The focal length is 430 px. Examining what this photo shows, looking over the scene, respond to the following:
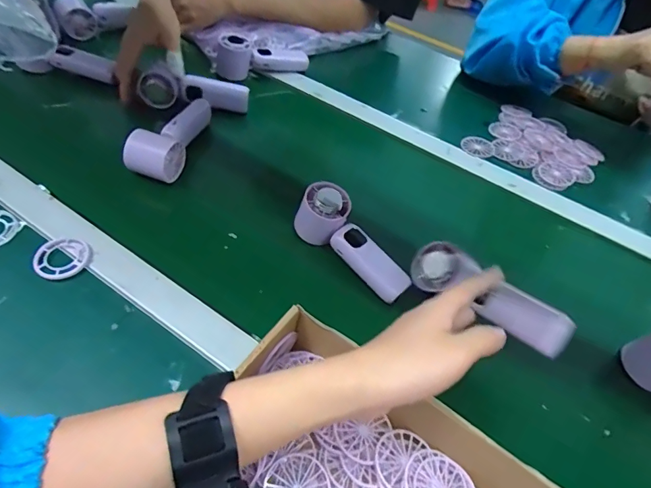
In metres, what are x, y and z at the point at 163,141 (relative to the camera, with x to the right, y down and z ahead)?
(-0.193, -0.122, 0.508)

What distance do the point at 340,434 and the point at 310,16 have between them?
2.509 feet

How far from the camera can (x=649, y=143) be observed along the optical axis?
84.8 cm

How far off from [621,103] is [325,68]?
1.847ft

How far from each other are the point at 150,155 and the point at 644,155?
2.916 feet

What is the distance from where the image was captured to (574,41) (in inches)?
26.62

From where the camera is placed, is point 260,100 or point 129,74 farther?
point 260,100

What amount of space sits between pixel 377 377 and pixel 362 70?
2.591ft

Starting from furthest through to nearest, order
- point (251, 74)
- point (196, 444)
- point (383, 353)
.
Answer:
point (251, 74)
point (383, 353)
point (196, 444)

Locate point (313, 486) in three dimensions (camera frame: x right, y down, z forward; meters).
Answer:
(-0.009, 0.187, 0.332)

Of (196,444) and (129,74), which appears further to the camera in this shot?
(129,74)

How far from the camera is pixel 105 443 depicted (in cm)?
22.0

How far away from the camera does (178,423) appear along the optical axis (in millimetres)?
235

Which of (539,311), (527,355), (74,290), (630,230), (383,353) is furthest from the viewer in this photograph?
(630,230)

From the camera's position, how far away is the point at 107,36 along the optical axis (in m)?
0.78

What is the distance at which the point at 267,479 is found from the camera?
33.0 cm

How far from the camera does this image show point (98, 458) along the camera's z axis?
216mm

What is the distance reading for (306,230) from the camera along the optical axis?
49.4 cm

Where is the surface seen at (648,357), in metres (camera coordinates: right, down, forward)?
(0.320, 0.113, 0.437)

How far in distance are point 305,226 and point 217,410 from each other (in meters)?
0.28

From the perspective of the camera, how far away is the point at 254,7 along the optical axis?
0.78 metres

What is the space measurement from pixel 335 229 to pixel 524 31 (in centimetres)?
51.5

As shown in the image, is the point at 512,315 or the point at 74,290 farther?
the point at 74,290
